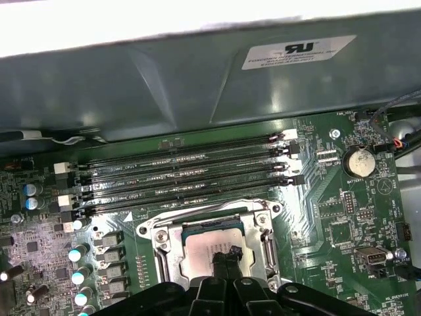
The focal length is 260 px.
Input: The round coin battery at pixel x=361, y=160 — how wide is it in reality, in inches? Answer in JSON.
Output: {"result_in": 0.9}
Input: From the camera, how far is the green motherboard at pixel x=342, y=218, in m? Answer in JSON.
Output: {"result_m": 0.192}
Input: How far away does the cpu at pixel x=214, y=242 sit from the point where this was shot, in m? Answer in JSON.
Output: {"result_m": 0.177}
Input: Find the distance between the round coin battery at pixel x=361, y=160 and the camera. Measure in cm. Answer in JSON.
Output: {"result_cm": 18.8}
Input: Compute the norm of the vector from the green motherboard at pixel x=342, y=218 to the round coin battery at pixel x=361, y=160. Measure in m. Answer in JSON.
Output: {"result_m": 0.045}
